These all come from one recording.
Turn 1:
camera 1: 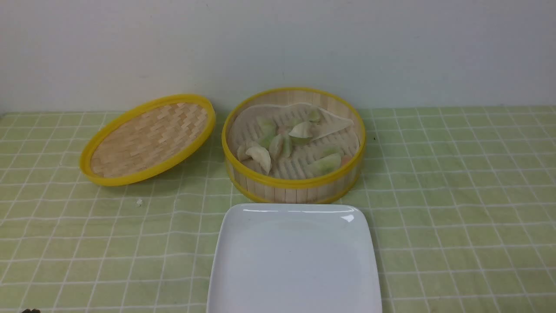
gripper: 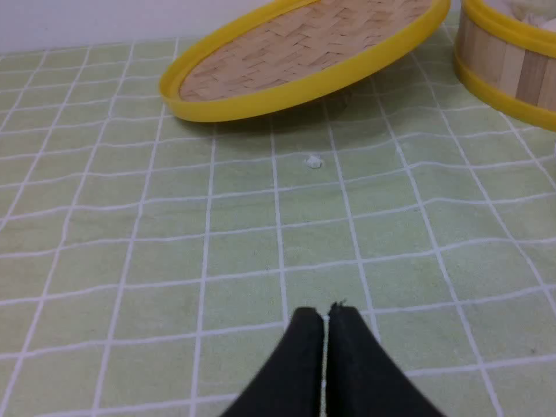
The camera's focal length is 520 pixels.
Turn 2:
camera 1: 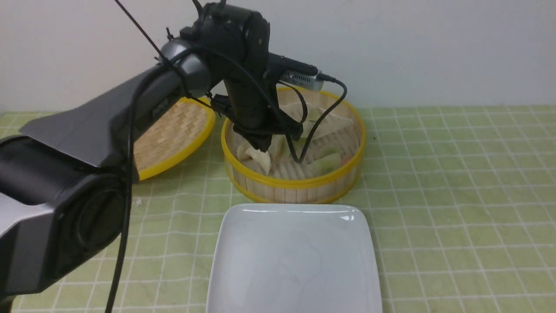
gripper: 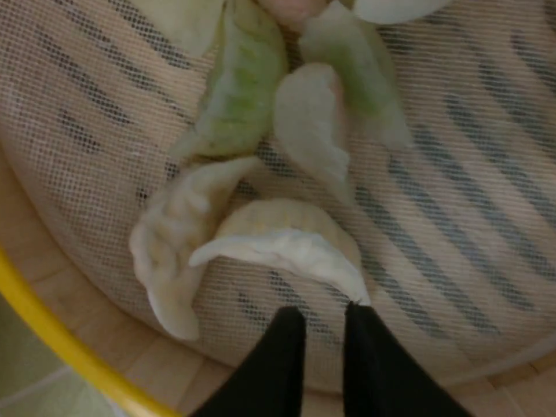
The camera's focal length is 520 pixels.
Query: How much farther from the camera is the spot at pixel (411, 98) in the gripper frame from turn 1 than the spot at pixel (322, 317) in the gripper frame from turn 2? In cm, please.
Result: 28.2 cm
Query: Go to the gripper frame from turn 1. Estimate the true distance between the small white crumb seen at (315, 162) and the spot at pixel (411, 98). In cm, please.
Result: 12.0 cm
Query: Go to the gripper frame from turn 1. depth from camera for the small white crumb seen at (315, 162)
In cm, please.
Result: 39.3 cm
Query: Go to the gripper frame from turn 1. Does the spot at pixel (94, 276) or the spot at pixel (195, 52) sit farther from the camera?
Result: the spot at pixel (195, 52)
